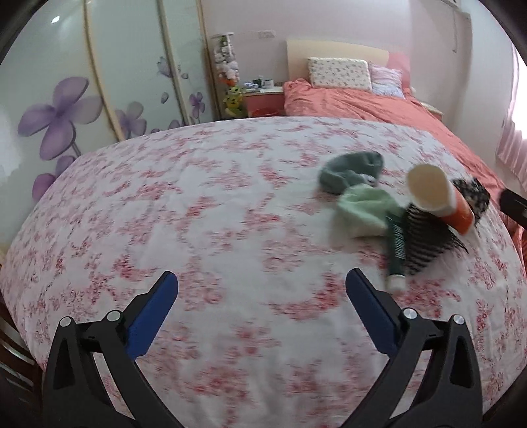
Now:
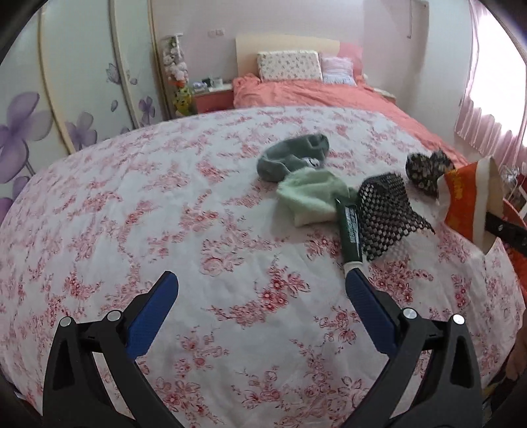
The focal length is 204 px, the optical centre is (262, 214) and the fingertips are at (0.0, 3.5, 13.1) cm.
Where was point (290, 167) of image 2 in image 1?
[349, 182]
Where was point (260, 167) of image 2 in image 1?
[322, 178]
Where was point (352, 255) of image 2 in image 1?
[396, 269]
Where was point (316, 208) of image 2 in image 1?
[371, 224]
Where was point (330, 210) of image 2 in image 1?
[382, 227]
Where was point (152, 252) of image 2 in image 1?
[215, 245]
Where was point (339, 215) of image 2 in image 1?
[389, 231]
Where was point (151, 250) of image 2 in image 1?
[213, 244]
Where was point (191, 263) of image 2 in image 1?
[252, 261]
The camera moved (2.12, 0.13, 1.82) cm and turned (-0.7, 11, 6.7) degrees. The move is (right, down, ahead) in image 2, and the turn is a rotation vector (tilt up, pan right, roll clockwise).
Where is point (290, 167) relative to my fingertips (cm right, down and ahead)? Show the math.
In image 1: (349, 182)
Lens distortion: too large to triangulate
Estimated depth ≈ 21.5 cm
Right of the camera ≈ 3.0 cm
Down from the camera ≈ -5.1 cm
Offset = (right, down, depth) - fingertips = (3.0, -5.1, 21.5) - (0.0, 3.5, 13.1) = (3.0, -8.6, 8.4) cm
Would closing now pinch that exact spot? no
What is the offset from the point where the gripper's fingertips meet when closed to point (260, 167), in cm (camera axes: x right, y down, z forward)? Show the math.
In image 1: (322, 178)
Lens distortion: too large to triangulate
Estimated depth ≈ 22.3 cm
Right of the camera ≈ -0.2 cm
Down from the camera ≈ -5.3 cm
Offset = (right, down, depth) - fingertips = (-0.2, -5.3, 22.3) - (0.0, 3.5, 13.1) = (-0.2, -8.8, 9.2) cm
Would closing now pinch that exact spot? no
